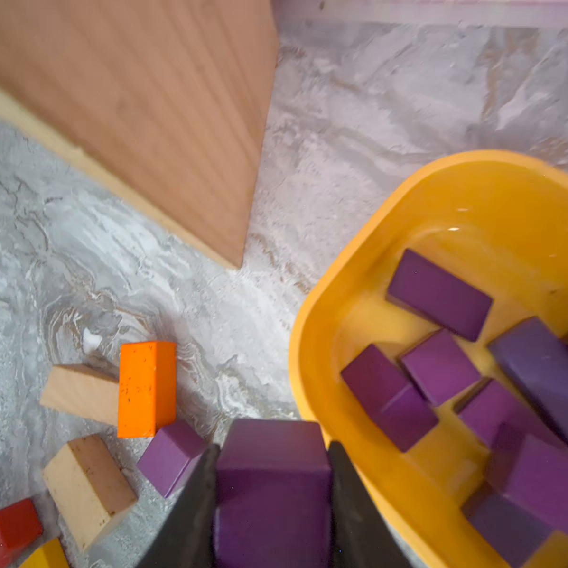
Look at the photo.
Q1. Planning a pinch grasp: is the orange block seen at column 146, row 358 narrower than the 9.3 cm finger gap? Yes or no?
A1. Yes

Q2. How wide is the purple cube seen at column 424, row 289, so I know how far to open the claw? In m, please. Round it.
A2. About 0.03 m

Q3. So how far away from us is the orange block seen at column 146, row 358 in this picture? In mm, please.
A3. About 225 mm

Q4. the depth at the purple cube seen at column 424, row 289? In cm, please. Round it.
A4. About 19 cm

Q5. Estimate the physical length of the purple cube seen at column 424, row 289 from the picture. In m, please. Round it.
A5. About 0.06 m

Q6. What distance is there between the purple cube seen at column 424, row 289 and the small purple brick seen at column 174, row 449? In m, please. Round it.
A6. About 0.18 m

